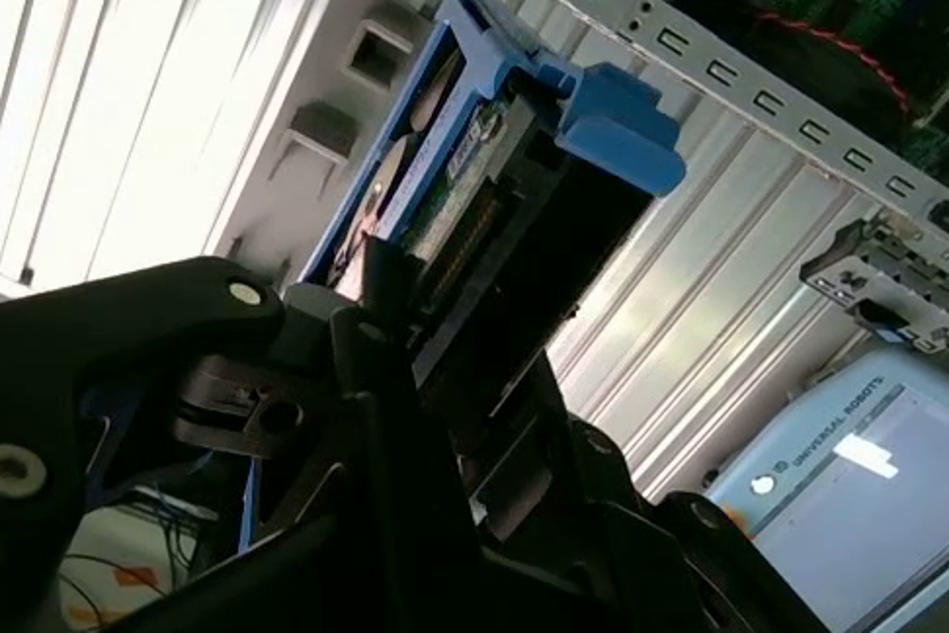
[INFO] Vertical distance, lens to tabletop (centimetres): 47
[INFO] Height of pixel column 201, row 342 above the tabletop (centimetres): 38
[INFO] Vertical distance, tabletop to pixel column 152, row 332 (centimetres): 39
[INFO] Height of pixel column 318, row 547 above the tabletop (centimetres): 41
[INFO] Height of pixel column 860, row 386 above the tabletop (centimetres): 3
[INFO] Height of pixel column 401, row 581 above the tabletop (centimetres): 41
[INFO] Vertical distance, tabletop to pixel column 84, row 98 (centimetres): 0
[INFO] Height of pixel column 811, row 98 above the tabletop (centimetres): 16
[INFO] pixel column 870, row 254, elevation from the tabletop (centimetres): 13
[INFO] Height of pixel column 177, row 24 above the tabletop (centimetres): 0
